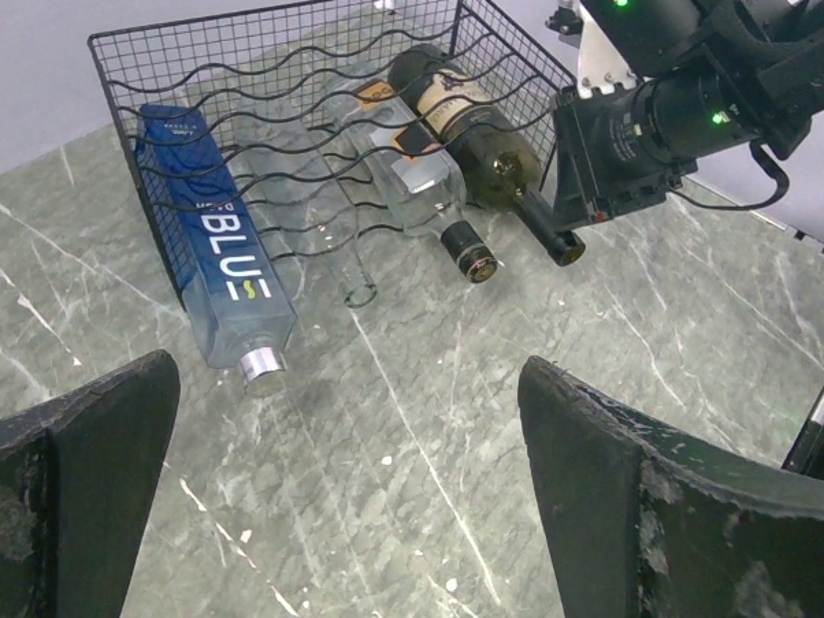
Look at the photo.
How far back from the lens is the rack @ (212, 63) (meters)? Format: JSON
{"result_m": 0.712}
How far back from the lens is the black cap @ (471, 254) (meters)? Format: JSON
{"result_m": 0.486}
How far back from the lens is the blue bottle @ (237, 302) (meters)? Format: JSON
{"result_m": 0.416}
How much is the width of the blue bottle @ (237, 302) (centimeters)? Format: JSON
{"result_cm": 7.2}
